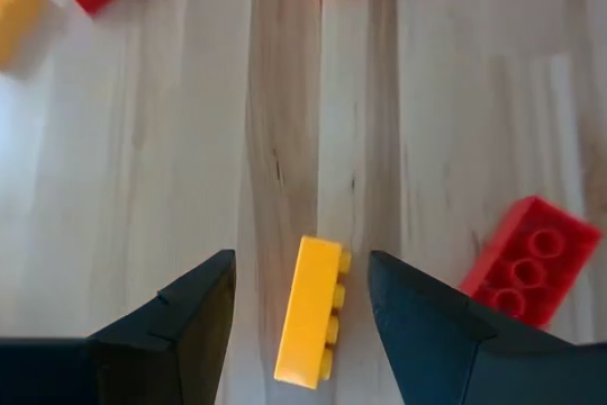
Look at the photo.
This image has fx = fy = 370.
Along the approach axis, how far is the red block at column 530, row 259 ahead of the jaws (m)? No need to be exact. Approx. 0.05 m.
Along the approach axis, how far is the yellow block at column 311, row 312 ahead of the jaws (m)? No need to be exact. Approx. 0.04 m.
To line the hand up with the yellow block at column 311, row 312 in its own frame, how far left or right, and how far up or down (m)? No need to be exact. 0.01 m to the right, 0.05 m down.
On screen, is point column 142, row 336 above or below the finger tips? Below.
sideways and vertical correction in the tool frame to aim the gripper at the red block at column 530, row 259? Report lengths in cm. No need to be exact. 10 cm to the right, 2 cm down.
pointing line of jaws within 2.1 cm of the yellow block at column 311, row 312 No.
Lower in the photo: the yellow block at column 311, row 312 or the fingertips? The yellow block at column 311, row 312.
